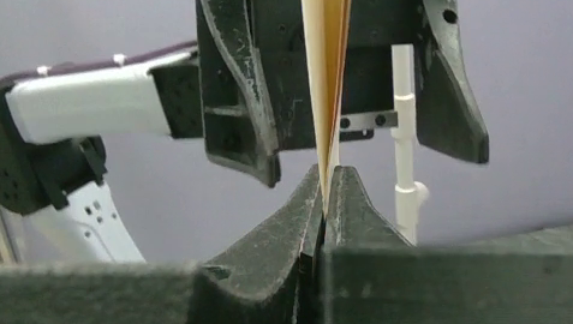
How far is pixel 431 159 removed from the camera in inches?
34.96

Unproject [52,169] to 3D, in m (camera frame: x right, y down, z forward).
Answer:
(-0.216, 0.005, 0.521)

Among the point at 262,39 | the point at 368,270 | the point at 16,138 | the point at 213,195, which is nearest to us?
the point at 368,270

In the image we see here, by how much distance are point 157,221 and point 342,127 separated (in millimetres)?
651

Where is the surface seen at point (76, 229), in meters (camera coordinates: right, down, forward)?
(-0.199, 0.063, 0.538)

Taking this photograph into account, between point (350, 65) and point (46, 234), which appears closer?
point (350, 65)

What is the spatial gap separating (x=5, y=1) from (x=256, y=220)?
0.487 m

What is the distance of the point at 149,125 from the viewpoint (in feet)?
1.386

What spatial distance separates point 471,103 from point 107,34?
0.683 metres

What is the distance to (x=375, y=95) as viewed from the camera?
0.928 ft

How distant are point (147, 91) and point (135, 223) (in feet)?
1.667

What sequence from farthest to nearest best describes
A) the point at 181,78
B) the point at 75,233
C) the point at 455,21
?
the point at 75,233
the point at 181,78
the point at 455,21

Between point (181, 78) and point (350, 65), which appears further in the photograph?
point (181, 78)

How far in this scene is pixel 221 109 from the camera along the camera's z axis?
9.63 inches

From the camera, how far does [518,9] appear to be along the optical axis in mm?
791

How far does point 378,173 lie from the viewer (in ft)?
2.896

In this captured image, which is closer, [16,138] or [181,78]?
[181,78]

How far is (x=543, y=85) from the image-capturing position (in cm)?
85.7

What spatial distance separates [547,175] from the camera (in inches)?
36.98

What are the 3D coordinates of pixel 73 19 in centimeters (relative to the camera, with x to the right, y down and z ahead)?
(-29.9, -20.4, 76.8)

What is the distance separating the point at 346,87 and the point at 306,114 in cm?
2.9

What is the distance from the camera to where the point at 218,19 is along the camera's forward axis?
22.9 cm

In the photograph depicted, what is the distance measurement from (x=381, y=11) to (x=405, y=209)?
563 millimetres
